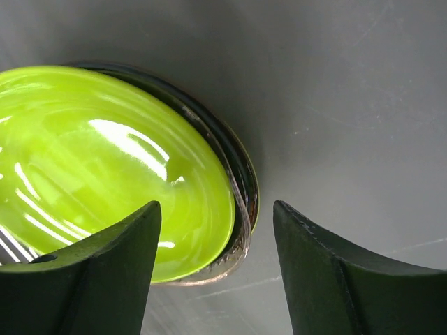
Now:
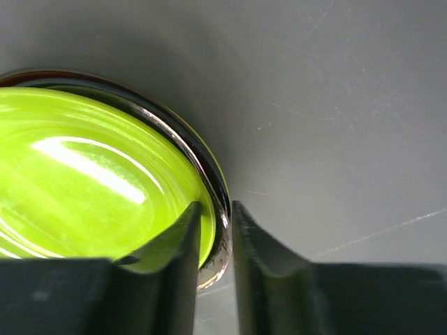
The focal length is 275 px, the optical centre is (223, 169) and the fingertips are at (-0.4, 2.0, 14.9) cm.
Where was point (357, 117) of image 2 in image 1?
[400, 128]
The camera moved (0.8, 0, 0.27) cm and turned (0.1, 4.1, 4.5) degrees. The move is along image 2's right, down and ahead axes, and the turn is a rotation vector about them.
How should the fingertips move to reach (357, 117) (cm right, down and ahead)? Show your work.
In image 1: (400, 128)
Lens distortion: small
Corrected for the turn = (400, 128) rotated by (-0.1, -4.1, -4.5) degrees = (370, 118)
Shift in x = 370 - 357 = 13 px
Pixels from centre = 370 - 223 = 147 px
Depth = (focal length * move right - pixels from centre * move ahead) / shift = (275 * 0.8 - 147 * 0.27) / 13 = (220 - 39.69) / 13 = 180.31 / 13 = 13.9 cm
Right of the camera = (x - centre x) * depth / focal length = (357 - 223) * 13.9 / 275 = 6.8 cm
Down from the camera = (y - centre y) * depth / focal length = (117 - 169) * 13.9 / 275 = -2.6 cm
From the fingertips = (right, down, depth) - fingertips = (6.8, -2.6, 13.9) - (-0.4, 2.0, 14.9) = (7.2, -4.6, -1.0) cm
Between the fingers? no
